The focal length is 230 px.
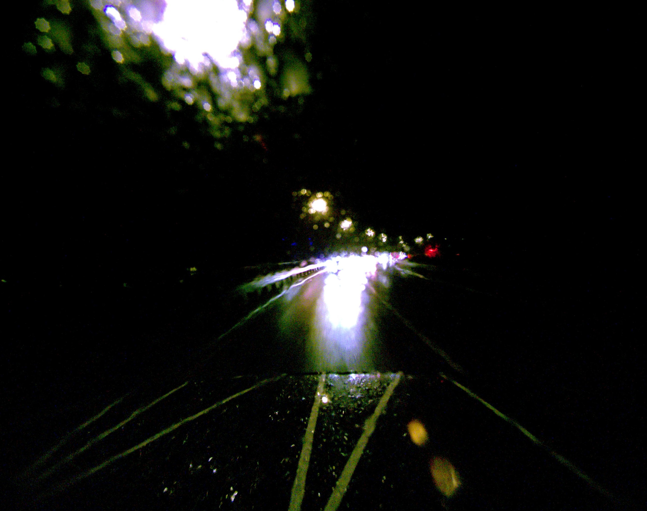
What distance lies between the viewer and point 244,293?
7153mm

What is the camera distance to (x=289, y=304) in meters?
7.96

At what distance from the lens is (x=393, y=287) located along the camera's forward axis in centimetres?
1126

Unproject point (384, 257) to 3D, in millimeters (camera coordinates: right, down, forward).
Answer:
(19168, -67, 72881)

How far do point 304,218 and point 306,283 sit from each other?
2007 cm

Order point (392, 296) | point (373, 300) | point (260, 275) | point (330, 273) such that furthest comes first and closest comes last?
point (330, 273)
point (260, 275)
point (392, 296)
point (373, 300)

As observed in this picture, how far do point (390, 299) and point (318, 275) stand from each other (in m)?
11.3

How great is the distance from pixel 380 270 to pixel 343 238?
184 feet

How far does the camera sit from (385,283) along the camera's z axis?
43.5 feet

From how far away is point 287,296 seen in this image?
976 centimetres

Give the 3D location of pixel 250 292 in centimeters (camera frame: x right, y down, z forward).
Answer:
(-245, 113, 747)

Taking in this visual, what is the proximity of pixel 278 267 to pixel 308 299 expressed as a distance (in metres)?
12.5

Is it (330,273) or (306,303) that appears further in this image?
(330,273)

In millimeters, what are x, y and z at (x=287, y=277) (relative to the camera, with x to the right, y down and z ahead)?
(-2079, 1087, 12609)

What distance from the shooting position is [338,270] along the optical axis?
20.9 metres

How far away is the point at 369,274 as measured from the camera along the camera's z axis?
1971 cm

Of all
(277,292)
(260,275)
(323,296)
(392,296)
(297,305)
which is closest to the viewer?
(297,305)

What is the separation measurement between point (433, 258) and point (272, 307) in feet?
69.6

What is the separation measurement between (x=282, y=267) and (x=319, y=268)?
18.5 ft

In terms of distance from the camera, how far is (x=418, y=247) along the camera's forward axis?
76.8m

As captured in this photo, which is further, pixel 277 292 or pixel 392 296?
pixel 277 292

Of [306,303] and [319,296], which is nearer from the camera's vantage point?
[306,303]

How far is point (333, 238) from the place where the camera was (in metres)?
78.0
